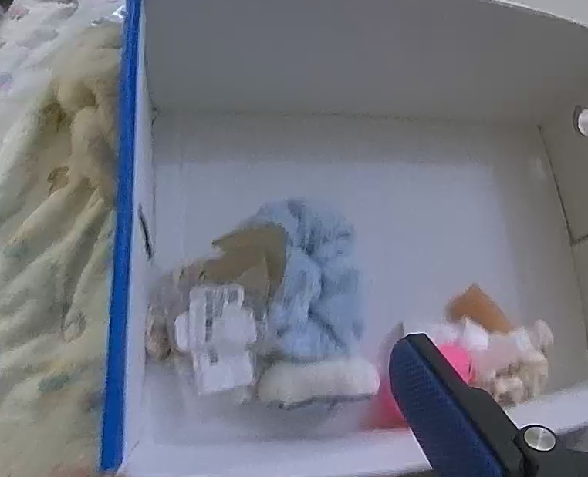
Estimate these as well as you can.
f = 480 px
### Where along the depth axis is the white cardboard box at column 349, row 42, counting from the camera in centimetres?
27.0

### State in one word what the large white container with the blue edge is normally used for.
Storage

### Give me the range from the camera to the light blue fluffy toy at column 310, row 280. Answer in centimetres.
25.2

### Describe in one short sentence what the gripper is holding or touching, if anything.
The gripper's dark finger is in front of a bright pink object, but it's unclear whether it is touching it.

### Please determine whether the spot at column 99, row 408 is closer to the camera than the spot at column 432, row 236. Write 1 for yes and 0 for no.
1

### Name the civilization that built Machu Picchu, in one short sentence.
Machu Picchu was built by the Inca civilization.

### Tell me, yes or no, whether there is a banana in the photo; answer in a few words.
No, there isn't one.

